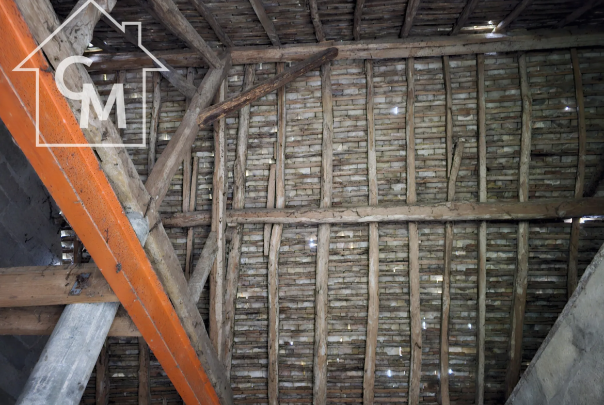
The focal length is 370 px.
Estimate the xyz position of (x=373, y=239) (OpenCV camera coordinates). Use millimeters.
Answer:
(748, 389, 3854)

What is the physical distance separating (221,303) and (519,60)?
3.92 m

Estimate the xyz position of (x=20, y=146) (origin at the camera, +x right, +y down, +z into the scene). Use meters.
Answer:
(-1.33, -0.26, 1.74)

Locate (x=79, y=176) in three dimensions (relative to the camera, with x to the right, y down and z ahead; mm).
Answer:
(-1129, -134, 1870)

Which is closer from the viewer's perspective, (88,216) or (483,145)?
(88,216)

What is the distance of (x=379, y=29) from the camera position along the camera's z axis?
3.66 metres

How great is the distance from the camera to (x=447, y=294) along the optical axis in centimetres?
383

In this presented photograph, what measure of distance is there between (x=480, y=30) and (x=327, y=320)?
11.1 ft

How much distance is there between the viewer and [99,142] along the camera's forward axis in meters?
2.02

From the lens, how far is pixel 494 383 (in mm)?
3912

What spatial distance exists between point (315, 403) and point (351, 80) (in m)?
3.46

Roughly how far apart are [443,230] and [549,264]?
1.12 m

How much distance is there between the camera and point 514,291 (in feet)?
12.4

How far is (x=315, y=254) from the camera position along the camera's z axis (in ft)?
13.0

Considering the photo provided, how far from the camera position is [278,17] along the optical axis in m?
3.46

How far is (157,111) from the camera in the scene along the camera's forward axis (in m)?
4.00

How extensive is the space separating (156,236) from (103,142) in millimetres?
729

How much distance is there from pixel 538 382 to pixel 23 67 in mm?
3314

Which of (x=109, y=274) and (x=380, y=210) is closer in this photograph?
(x=109, y=274)

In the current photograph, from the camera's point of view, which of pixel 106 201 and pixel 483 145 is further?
pixel 483 145

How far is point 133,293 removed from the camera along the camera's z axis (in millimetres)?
2182
